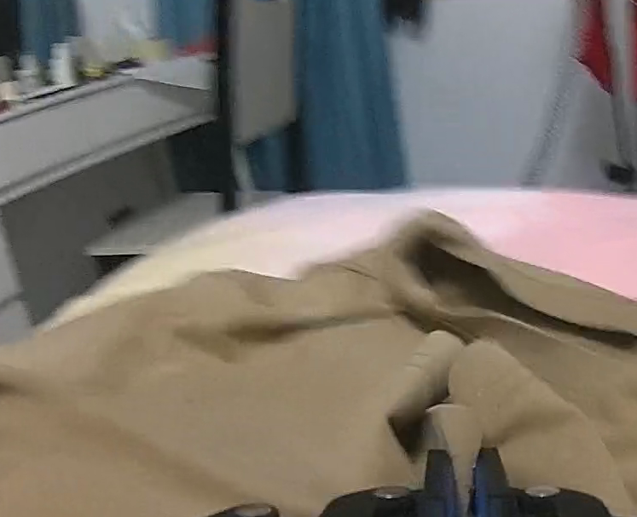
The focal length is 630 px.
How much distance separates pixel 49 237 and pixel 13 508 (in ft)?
4.57

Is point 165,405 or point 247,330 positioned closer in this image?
point 165,405

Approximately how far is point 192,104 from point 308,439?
1.33m

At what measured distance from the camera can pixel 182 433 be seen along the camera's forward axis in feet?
0.75

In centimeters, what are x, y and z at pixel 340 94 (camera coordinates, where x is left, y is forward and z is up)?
(-4.5, 153.5, 40.6)

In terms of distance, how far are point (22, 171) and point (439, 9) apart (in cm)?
100.5

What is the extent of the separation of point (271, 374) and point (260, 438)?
0.204ft

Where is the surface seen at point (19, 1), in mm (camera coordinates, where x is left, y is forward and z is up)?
(749, 1321, 618)

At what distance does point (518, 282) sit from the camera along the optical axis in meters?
0.25

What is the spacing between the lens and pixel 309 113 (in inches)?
63.16

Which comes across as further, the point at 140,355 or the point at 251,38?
the point at 251,38

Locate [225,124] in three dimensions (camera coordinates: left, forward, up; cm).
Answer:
(17.5, 114.0, 24.4)

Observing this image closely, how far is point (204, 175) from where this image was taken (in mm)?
1791

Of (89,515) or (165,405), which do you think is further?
(165,405)

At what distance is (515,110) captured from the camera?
1.42 metres

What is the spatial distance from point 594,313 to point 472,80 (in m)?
1.35

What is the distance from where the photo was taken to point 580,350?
19.7 cm

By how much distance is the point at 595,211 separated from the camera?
0.36 metres

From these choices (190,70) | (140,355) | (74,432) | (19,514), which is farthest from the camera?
(190,70)

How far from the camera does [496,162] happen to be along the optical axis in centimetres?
149.9

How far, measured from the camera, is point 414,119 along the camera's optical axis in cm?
158.2

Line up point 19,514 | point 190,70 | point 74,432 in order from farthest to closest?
point 190,70 → point 74,432 → point 19,514

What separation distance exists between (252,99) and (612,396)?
1.09 metres
